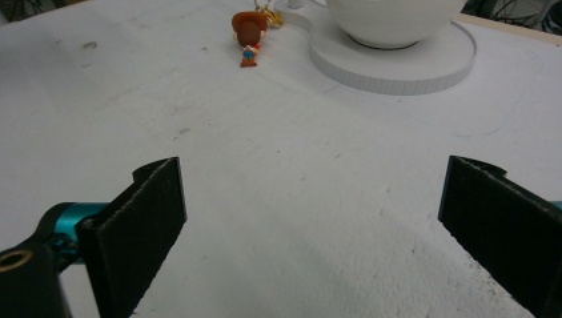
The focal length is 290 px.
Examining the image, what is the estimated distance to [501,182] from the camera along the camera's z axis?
68 mm

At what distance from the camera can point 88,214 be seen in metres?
0.072

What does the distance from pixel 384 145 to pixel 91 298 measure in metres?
0.204

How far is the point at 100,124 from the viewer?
0.823ft

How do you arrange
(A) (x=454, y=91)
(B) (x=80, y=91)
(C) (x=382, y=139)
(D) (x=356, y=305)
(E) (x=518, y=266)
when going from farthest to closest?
1. (B) (x=80, y=91)
2. (A) (x=454, y=91)
3. (C) (x=382, y=139)
4. (D) (x=356, y=305)
5. (E) (x=518, y=266)

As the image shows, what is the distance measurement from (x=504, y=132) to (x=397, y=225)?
0.125 metres

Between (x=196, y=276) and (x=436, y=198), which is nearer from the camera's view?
(x=196, y=276)

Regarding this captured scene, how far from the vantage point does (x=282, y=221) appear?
0.575 ft

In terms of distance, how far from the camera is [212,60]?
12.47 inches

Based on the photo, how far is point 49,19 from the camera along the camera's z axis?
434mm

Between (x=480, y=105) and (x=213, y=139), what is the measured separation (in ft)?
0.723

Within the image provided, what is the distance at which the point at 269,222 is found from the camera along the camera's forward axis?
6.89 inches

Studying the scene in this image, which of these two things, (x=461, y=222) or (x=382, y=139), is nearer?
(x=461, y=222)

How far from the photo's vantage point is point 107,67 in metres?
0.321

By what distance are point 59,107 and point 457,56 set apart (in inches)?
14.94

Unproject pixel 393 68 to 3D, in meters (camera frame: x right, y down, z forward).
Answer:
(0.102, -0.082, 0.261)

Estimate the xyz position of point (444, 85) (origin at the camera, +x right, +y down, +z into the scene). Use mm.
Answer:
(144, -65, 254)

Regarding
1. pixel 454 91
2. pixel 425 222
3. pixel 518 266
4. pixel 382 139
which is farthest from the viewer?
pixel 454 91

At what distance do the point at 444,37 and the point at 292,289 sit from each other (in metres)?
0.292

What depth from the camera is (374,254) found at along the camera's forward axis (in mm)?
158

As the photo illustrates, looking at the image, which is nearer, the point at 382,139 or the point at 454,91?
the point at 382,139

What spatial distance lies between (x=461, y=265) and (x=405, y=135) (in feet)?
0.332

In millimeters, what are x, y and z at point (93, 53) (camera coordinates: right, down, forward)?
(-226, -127, 345)
